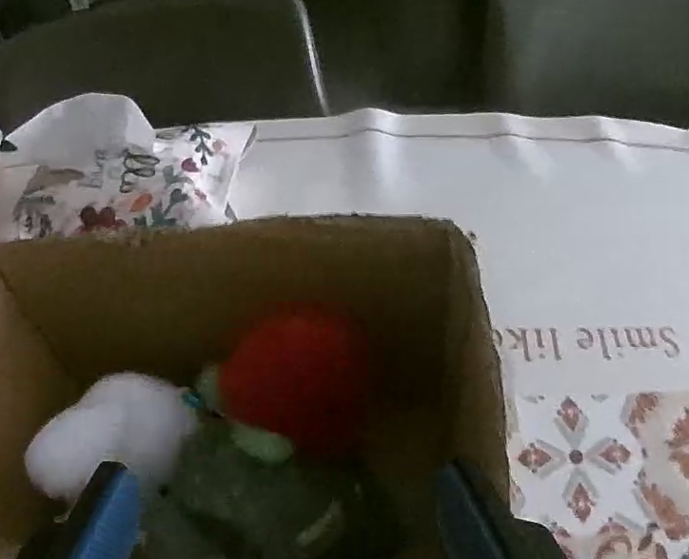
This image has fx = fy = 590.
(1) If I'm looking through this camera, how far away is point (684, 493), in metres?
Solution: 0.298 meters
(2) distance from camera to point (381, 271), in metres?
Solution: 0.259 meters
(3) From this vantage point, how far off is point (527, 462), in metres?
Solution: 0.323 meters
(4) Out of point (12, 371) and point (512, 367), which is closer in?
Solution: point (12, 371)
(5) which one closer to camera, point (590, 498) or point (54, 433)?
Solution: point (54, 433)
